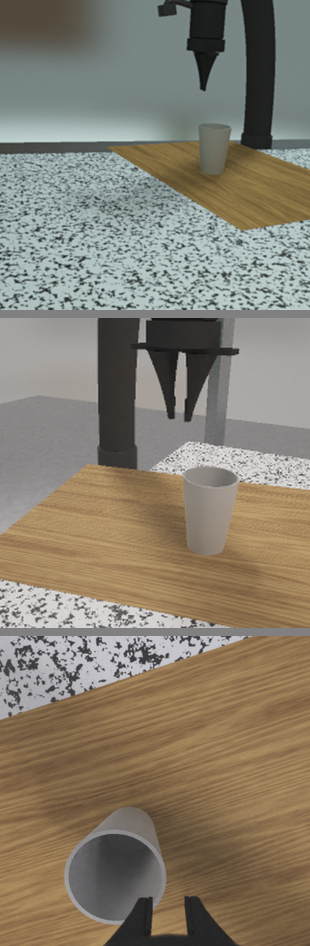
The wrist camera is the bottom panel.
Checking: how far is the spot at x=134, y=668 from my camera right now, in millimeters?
307 mm

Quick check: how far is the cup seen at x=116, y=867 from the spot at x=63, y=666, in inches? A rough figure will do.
7 in

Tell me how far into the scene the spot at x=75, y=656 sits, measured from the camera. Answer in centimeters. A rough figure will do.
31 cm

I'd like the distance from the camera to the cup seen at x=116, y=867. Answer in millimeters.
312 mm

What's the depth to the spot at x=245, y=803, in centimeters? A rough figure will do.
33 cm

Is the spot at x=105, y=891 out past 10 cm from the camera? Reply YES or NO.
YES

